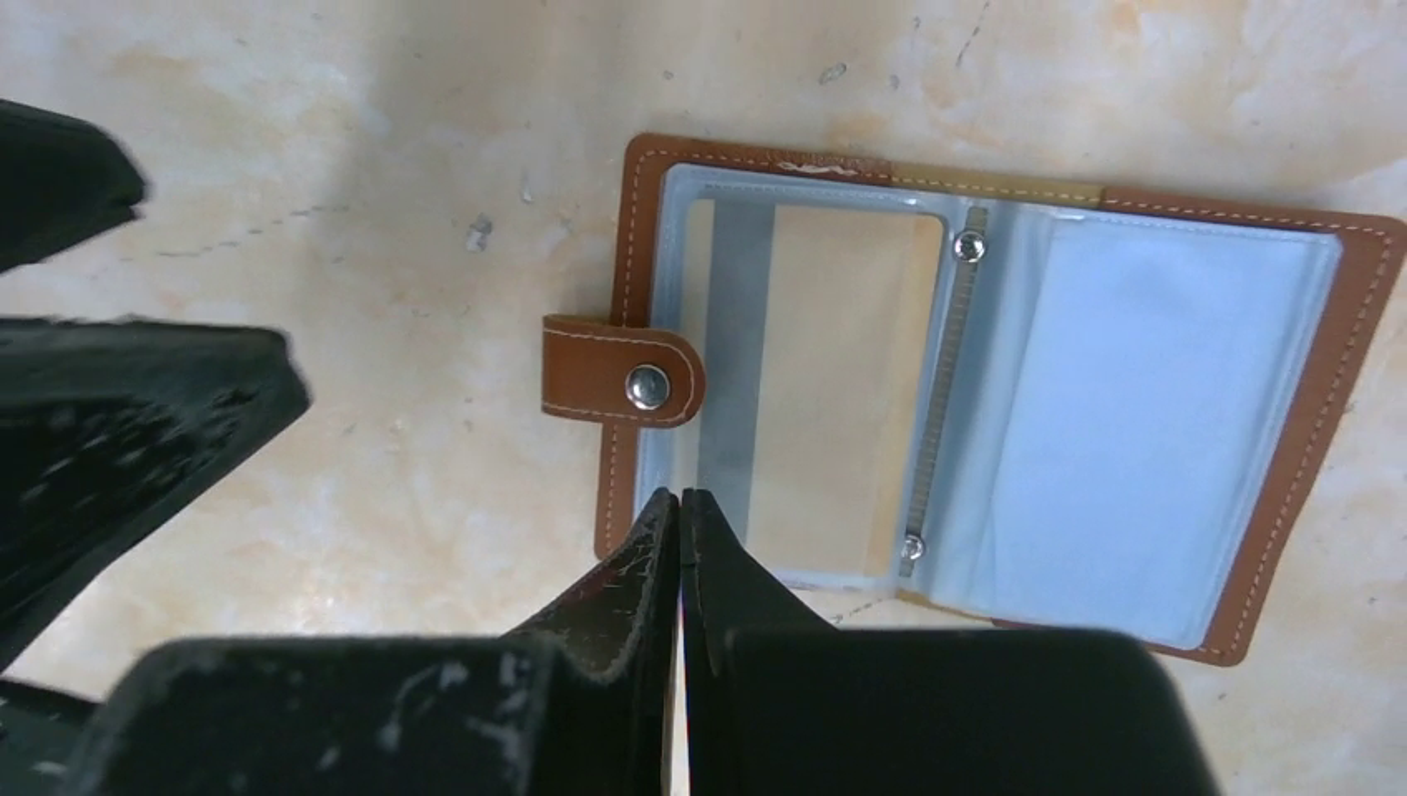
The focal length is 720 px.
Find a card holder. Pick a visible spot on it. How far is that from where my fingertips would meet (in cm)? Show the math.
Where the fingertips would meet: at (684, 502), depth ≈ 14.9 cm
Card holder: at (1032, 365), depth ≈ 16.1 cm
Ahead = object depth - fingertip depth = 16.1 - 14.9 = 1.2 cm
Right of the fingertips ≈ 7.8 cm
Down from the fingertips ≈ -2.9 cm
Straight-line distance = sqrt(ahead^2 + right^2 + down^2) = sqrt(1.2^2 + 7.8^2 + (-2.9)^2) = 8.4 cm
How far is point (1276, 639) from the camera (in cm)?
18.5
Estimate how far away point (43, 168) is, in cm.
9.3
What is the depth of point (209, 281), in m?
0.17
